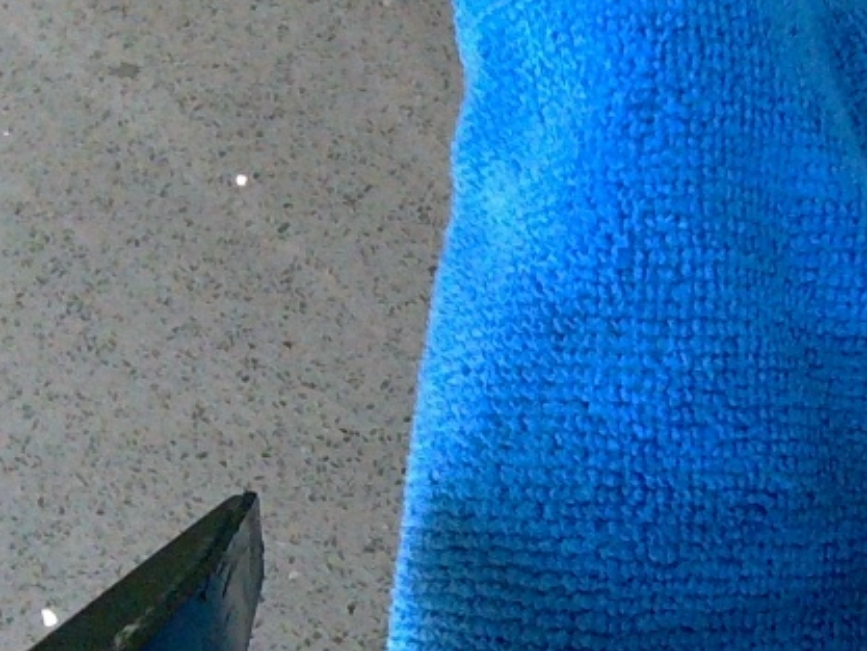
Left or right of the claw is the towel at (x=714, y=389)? Right.
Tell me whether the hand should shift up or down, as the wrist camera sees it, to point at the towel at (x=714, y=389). It's up.
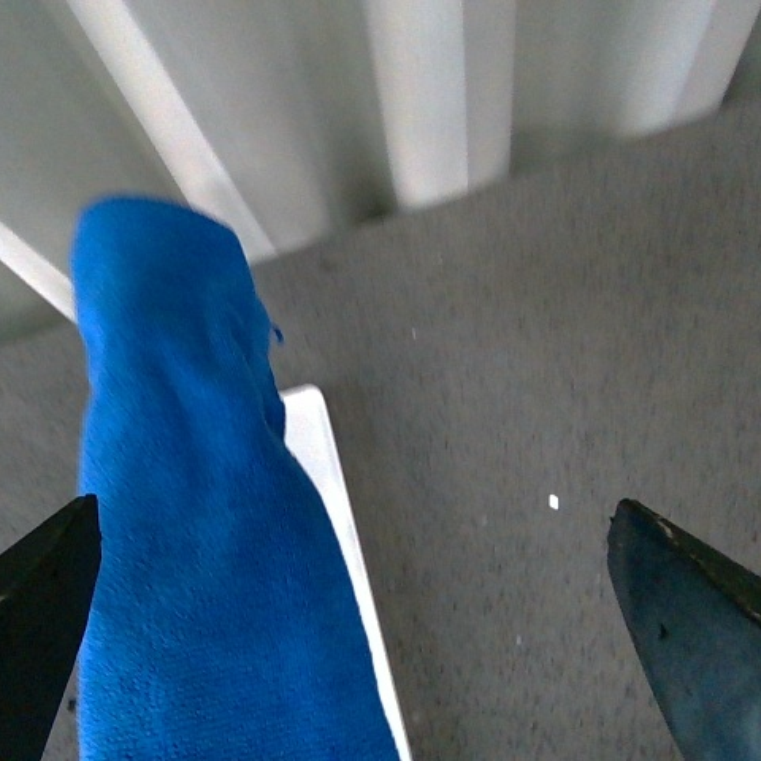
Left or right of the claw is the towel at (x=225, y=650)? Left.
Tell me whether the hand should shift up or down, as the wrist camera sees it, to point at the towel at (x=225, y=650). It's down.
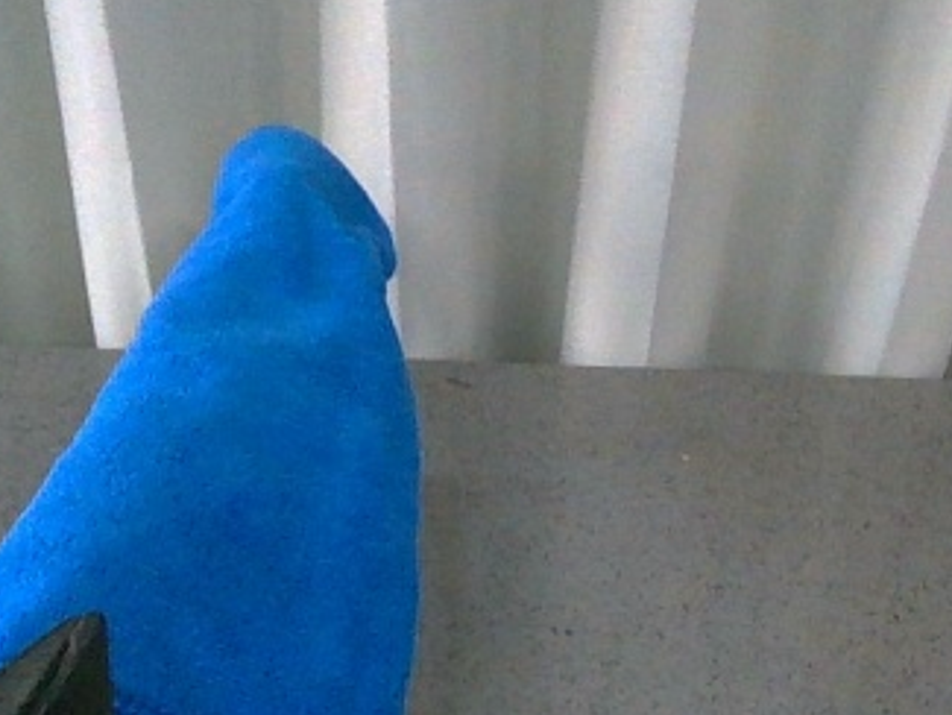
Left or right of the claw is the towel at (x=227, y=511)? Left.
